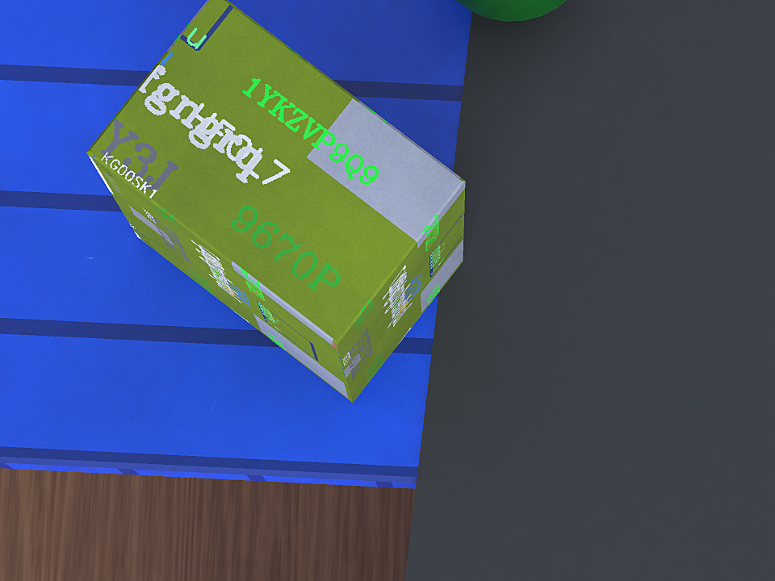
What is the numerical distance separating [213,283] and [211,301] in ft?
0.17

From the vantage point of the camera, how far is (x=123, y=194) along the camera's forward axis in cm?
105.0

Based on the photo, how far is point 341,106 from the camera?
1008 mm

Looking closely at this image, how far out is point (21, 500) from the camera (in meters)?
2.02

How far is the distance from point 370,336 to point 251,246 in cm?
7.9

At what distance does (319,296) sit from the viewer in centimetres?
100.1

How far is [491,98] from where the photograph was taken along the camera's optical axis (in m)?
1.18

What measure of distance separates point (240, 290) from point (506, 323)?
13.7 centimetres

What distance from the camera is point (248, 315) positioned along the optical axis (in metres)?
1.14

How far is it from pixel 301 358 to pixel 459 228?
0.304 feet

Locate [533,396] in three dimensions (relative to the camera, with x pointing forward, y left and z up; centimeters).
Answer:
(116.7, -5.0, -3.7)

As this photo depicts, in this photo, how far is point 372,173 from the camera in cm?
100.5

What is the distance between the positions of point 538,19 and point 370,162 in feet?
0.65

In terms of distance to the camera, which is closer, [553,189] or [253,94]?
[253,94]

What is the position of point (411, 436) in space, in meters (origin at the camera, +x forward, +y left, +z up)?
(1.167, -0.008, -0.050)

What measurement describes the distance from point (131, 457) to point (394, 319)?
12.5 centimetres

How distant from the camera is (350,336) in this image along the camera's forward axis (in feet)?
3.34

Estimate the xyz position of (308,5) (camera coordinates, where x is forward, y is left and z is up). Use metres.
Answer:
(1.188, 0.028, 0.100)

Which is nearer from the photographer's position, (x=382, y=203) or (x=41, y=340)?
(x=382, y=203)

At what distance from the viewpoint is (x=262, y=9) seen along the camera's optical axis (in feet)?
3.90

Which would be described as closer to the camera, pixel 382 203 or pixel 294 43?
pixel 382 203
